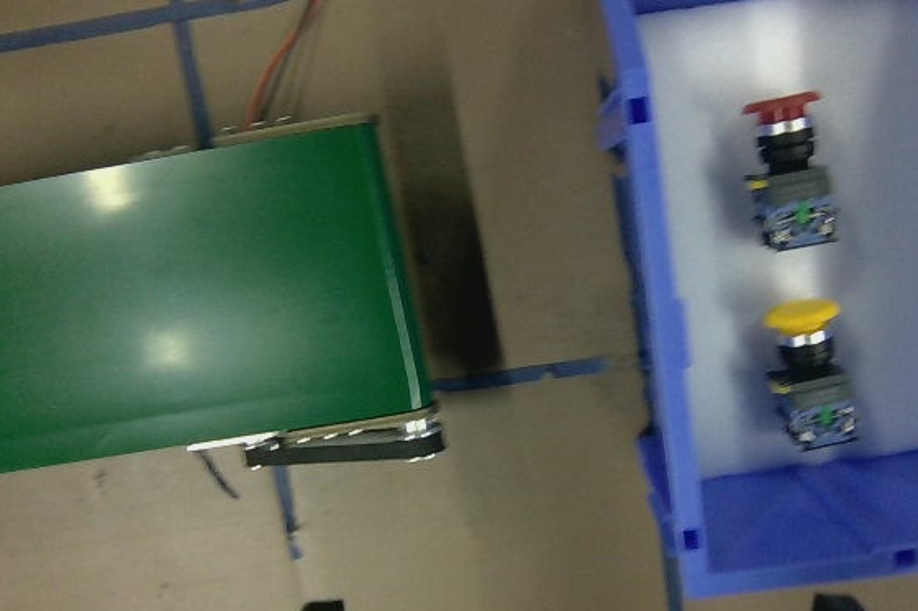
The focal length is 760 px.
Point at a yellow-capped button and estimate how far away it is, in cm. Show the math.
Location: (800, 316)
Edge pixels: (764, 321), (837, 313)
Apparent span = sqrt((837 - 764)**2 + (321 - 313)**2) = 73 px
Physical span ~ 3.7 cm
Depth = focal length * physical span / apparent span = 760 * 3.7 / 73 = 38.5 cm
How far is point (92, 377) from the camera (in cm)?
40.3
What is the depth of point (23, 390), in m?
0.405
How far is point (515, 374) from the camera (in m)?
0.472
